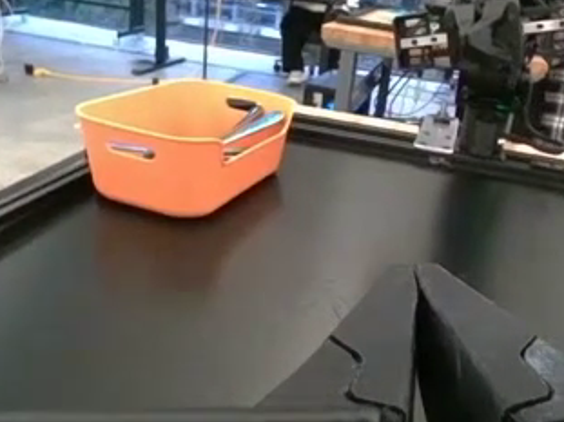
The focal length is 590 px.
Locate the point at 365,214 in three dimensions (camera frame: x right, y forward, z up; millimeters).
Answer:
(82, 566, -3)

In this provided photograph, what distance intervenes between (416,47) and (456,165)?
0.627 feet

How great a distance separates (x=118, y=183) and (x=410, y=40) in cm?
31.0

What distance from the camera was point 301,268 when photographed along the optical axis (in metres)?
0.466

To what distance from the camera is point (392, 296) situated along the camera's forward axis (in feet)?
0.290

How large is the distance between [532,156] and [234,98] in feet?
1.241

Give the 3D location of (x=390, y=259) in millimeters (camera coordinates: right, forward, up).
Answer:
(92, 488, -41)

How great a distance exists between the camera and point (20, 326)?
379mm

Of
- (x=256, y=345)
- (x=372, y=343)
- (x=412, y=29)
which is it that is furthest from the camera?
(x=412, y=29)

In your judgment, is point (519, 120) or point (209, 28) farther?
point (209, 28)

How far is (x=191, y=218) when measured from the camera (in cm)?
52.9

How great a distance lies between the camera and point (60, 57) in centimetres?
439.7

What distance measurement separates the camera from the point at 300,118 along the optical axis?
31.89 inches

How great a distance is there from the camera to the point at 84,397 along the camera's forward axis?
0.326 meters

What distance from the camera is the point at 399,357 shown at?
68 mm

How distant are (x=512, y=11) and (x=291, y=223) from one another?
0.920 feet

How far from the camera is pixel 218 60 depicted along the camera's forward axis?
412.2cm

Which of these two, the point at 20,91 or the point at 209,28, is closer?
the point at 20,91

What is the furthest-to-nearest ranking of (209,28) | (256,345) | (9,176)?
(209,28) → (9,176) → (256,345)

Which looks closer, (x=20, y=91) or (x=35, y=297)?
(x=35, y=297)

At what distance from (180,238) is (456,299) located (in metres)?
0.425

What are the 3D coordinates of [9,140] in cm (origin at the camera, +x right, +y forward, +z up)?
(-129.5, 299.7, 34.5)

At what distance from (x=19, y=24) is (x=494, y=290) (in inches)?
205.64
